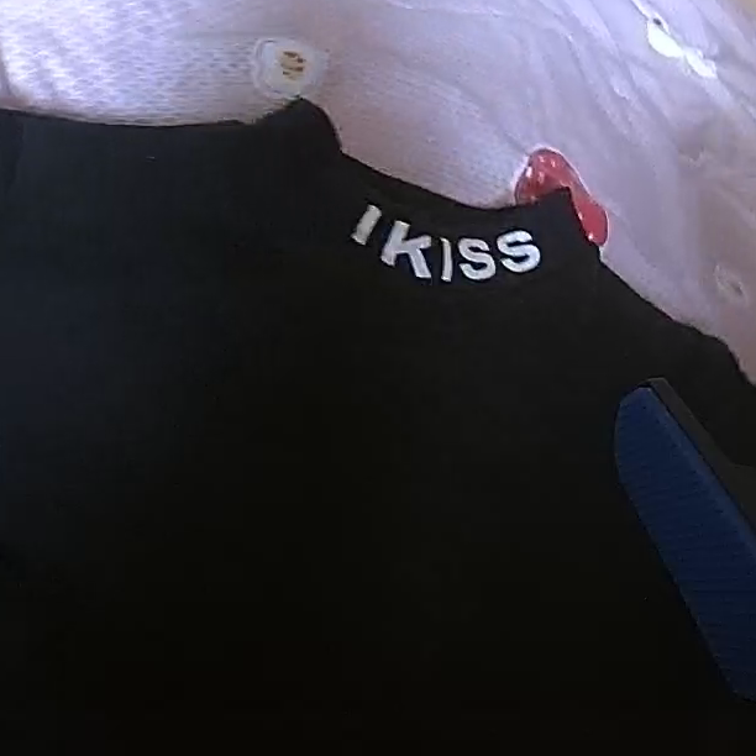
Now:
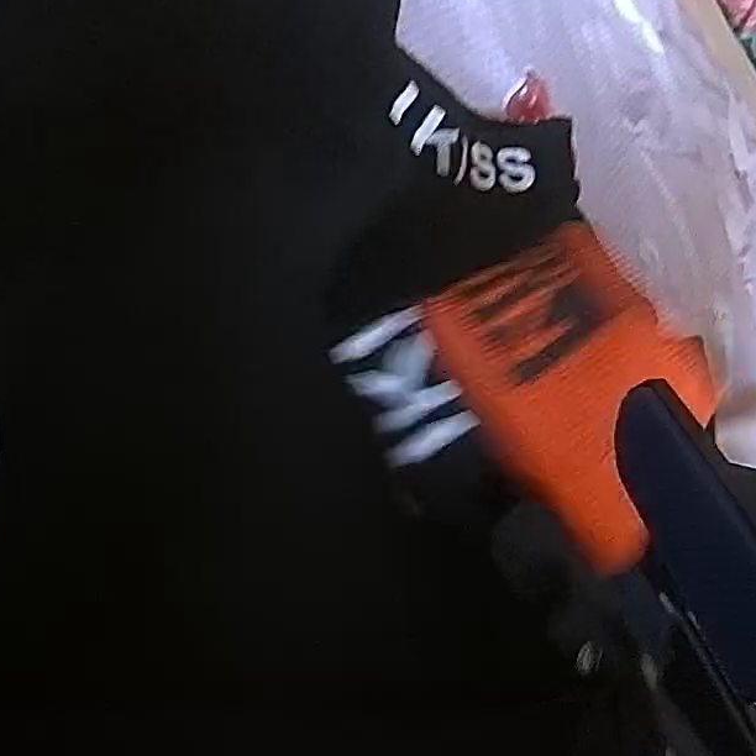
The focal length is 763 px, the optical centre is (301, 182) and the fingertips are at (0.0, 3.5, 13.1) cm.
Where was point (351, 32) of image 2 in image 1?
[292, 178]
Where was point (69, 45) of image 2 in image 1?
[30, 254]
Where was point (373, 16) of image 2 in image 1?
[312, 158]
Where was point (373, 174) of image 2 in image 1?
[354, 291]
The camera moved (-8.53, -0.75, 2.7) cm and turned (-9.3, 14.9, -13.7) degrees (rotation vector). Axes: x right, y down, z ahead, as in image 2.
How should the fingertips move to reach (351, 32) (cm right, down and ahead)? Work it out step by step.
In image 1: (292, 178)
Lens distortion: small
Without the rotation = (292, 178) rotated by (9.3, -14.9, 13.7) degrees = (105, 24)
Disparity in x = 105 − 351 = -246 px
Pixels from centre = 105 − 301 = -196 px
Depth = (focal length × move right − pixels from centre × move ahead) / disparity = (763 × (-8.53) − (-196) × 2.7) / (-246) = (-6508.39 − (-529.2)) / (-246) = -5979.19 / (-246) = 24.3 cm
Right of the camera = (x − centre x) × depth / focal length = (351 − 301) × 24.3 / 763 = 1.6 cm
Down from the camera = (y − centre y) × depth / focal length = (32 − 182) × 24.3 / 763 = -4.8 cm
Offset = (right, down, depth) − fingertips = (1.6, -4.8, 24.3) − (0.0, 3.5, 13.1) = (1.6, -8.3, 11.2) cm
Between the fingers? no
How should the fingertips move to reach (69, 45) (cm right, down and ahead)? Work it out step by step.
In image 1: (30, 254)
Lens distortion: small
Without the rotation = (30, 254) rotated by (9.3, -14.9, 13.7) degrees = (-219, 29)
Disparity in x = -219 − 69 = -288 px
Pixels from centre = -219 − 301 = -520 px
Depth = (focal length × move right − pixels from centre × move ahead) / disparity = (763 × (-8.53) − (-520) × 2.7) / (-288) = (-6508.39 − (-1404)) / (-288) = -5104.39 / (-288) = 17.7 cm
Right of the camera ≈ -5.6 cm
Down from the camera ≈ -3.3 cm
Offset = (right, down, depth) − fingertips = (-5.6, -3.3, 17.7) − (0.0, 3.5, 13.1) = (-5.6, -6.8, 4.6) cm
Between the fingers? no
